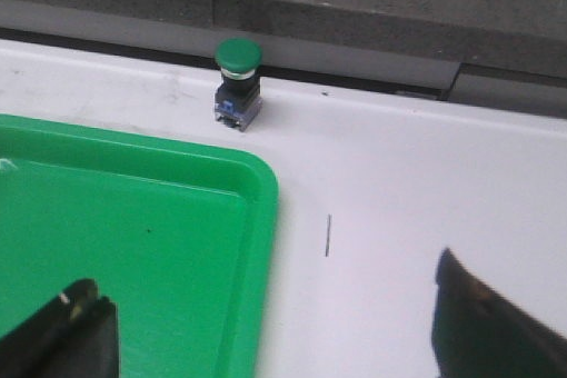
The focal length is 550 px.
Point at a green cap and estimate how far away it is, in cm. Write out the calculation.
Position in the image: (237, 56)
Edges: (215, 56), (261, 56)
Size in pixels = 261 - 215 = 46 px
True size: about 3.8 cm
Distance = focal length * true size / size in pixels = 550 * 3.8 / 46 = 45.4 cm
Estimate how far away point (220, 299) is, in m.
0.390
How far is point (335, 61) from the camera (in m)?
0.520
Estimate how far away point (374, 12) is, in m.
0.455
